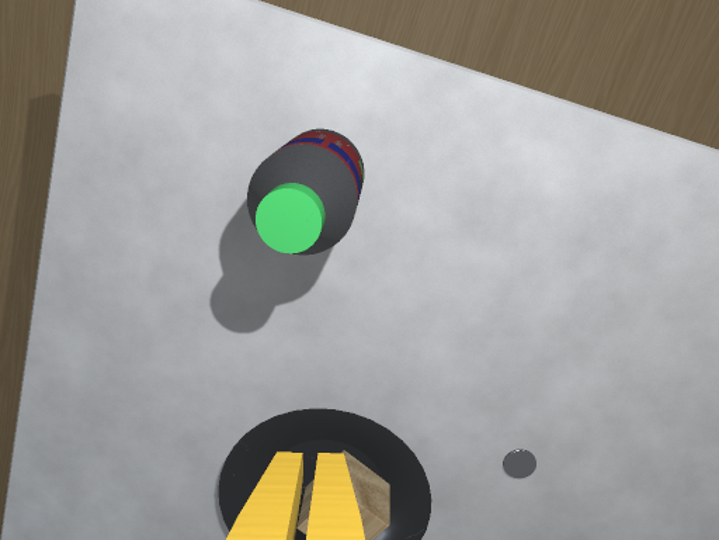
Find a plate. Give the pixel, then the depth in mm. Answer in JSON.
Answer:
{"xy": [330, 438], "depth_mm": 454}

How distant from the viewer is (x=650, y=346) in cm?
42.3

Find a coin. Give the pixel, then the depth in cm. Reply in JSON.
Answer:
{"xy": [520, 463], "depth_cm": 45.6}

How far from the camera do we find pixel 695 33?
1097 mm

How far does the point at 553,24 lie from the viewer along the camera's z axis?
3.627 feet

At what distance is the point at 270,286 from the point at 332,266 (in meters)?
0.046

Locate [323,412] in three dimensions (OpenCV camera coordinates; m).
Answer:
(-0.025, 0.100, 0.434)

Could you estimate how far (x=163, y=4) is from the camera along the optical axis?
371 millimetres

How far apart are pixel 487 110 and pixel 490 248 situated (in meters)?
0.089

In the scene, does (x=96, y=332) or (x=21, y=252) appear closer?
(x=96, y=332)

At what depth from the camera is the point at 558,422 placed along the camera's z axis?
44.6 cm

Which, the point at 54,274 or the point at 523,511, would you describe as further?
the point at 523,511

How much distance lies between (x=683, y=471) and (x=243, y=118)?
40.1 centimetres

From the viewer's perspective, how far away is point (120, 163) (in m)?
0.403

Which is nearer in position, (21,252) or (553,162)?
(553,162)

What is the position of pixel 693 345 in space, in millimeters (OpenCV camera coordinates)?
(228, 51, 421)

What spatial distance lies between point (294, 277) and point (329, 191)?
13.8cm

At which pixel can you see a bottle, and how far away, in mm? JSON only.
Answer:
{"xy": [306, 193], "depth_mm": 273}

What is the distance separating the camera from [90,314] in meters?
0.439

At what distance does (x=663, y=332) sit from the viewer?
0.419 meters
